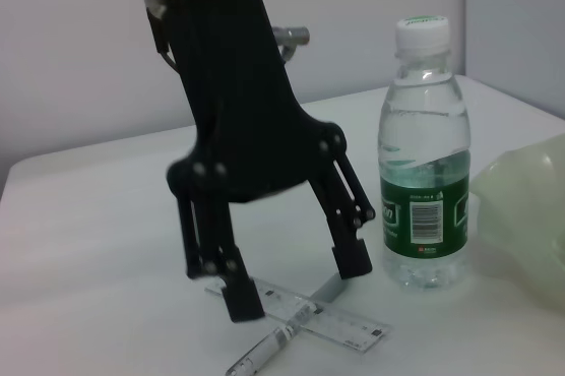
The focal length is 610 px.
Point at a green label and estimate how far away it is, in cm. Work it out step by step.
Location: (426, 221)
Opposite edges: (382, 219), (466, 217)
Size in pixels = √((466 − 382)² + (219 − 217)²) = 84 px
Physical size ≈ 5.6 cm
Distance = focal length × physical size / size in pixels = 610 × 5.6 / 84 = 40.7 cm
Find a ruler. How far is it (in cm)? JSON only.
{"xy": [333, 326], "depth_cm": 40.5}
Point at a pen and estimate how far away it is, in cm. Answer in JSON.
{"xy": [272, 346], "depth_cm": 38.4}
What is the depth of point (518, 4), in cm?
71.4
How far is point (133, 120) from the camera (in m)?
0.783
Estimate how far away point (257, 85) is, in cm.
27.4
